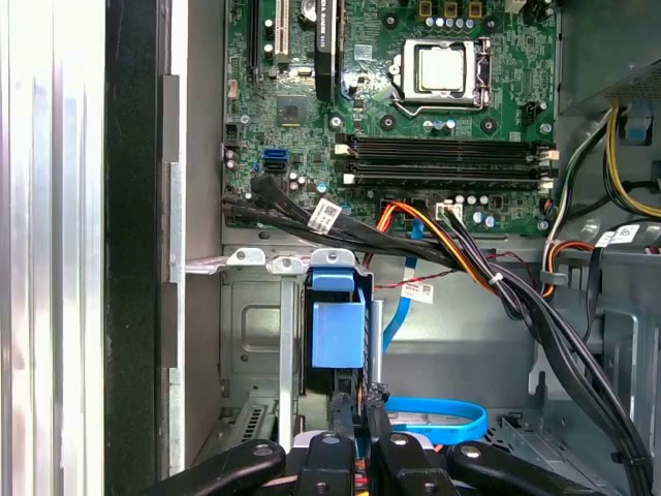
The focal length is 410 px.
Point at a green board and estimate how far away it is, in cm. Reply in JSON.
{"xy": [524, 49], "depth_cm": 30.0}
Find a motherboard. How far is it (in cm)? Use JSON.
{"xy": [368, 103], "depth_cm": 29.9}
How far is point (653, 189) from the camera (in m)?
0.314
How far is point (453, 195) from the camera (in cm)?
29.5
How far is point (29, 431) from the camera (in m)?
0.323
